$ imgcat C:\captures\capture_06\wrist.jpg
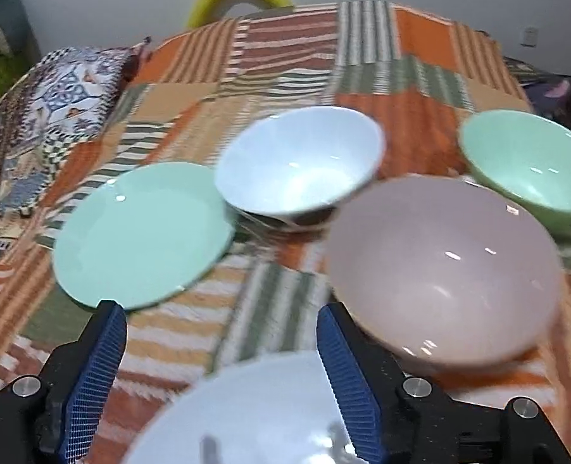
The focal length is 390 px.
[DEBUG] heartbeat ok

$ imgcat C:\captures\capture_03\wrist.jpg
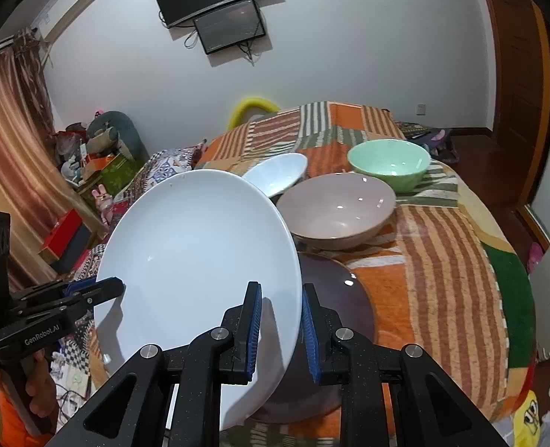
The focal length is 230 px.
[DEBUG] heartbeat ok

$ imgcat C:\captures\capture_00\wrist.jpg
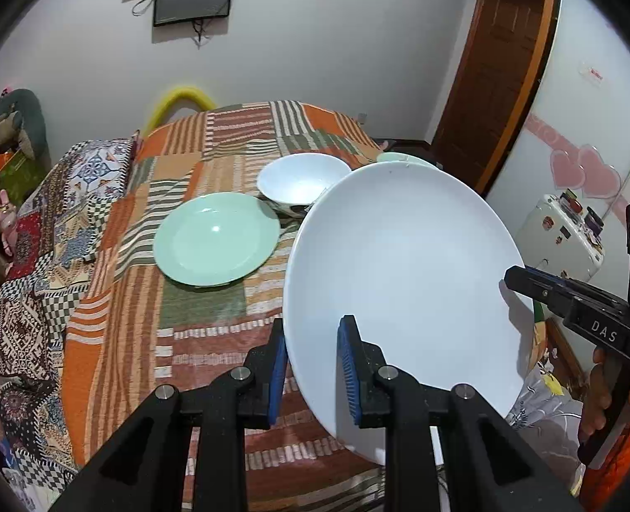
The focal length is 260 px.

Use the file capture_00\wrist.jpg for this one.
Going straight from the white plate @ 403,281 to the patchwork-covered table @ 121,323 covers 30.9 cm.
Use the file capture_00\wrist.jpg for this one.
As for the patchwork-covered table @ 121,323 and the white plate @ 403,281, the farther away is the patchwork-covered table.
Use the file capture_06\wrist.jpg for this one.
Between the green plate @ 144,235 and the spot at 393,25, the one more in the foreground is the green plate @ 144,235.
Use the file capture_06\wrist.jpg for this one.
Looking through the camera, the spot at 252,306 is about 26.0 cm away.
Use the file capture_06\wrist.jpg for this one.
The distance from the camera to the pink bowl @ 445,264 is 26.5 cm.
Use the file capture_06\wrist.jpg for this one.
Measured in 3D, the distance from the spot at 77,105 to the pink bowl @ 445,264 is 69.8 cm.
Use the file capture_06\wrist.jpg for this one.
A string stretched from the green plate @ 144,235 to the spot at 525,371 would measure 33.4 cm.
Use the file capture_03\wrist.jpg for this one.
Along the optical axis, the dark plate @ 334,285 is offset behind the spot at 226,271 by 7.6 cm.
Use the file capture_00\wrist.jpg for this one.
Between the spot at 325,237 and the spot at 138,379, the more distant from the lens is the spot at 138,379.
